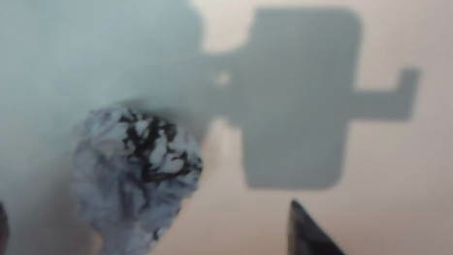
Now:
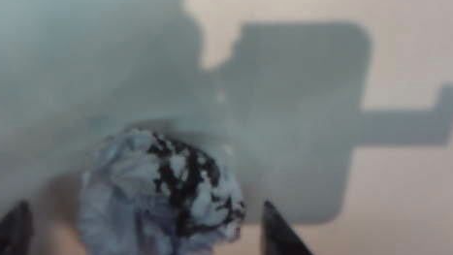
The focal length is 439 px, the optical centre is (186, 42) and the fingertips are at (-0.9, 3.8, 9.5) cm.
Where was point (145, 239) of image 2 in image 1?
[126, 195]
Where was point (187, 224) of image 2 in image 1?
[150, 172]
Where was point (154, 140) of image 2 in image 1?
[127, 112]
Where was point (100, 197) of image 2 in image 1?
[87, 162]
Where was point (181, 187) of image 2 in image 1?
[142, 142]
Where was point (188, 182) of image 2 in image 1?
[148, 139]
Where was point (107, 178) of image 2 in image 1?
[90, 145]
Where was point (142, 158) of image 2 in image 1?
[115, 125]
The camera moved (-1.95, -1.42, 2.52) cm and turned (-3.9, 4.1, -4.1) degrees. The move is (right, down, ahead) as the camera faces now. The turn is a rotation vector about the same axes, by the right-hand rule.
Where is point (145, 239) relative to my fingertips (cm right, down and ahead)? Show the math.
In image 1: (126, 195)
Lens distortion: small
Corrected for the turn = (126, 195) rotated by (3.9, -4.1, 4.1) degrees = (86, 158)
Disparity in y = 158 - 239 = -81 px
Pixels from centre = 158 - 42 = 116 px
Depth = (focal length * move down - pixels from centre * move ahead) / disparity = (439 * (-1.42) - 116 * 2.52) / (-81) = (-623.38 - 292.32) / (-81) = -915.7 / (-81) = 11.3 cm
Right of the camera = (x - centre x) * depth / focal length = (145 - 186) * 11.3 / 439 = -1.1 cm
Down from the camera = (y - centre y) * depth / focal length = (239 - 42) * 11.3 / 439 = 5.1 cm
Offset = (right, down, depth) - fingertips = (-1.1, 5.1, 11.3) - (-0.9, 3.8, 9.5) = (-0.2, 1.3, 1.8) cm
Between the fingers? no
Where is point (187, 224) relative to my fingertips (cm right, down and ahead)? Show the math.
In image 1: (150, 172)
Lens distortion: small
Corrected for the turn = (150, 172) rotated by (3.9, -4.1, 4.1) degrees = (111, 137)
Disparity in y = 137 - 224 = -87 px
Pixels from centre = 137 - 42 = 95 px
Depth = (focal length * move down - pixels from centre * move ahead) / disparity = (439 * (-1.42) - 95 * 2.52) / (-87) = (-623.38 - 239.4) / (-87) = -862.78 / (-87) = 9.9 cm
Right of the camera = (x - centre x) * depth / focal length = (187 - 186) * 9.9 / 439 = 0.0 cm
Down from the camera = (y - centre y) * depth / focal length = (224 - 42) * 9.9 / 439 = 4.1 cm
Offset = (right, down, depth) - fingertips = (0.0, 4.1, 9.9) - (-0.9, 3.8, 9.5) = (0.9, 0.3, 0.4) cm
Between the fingers? yes
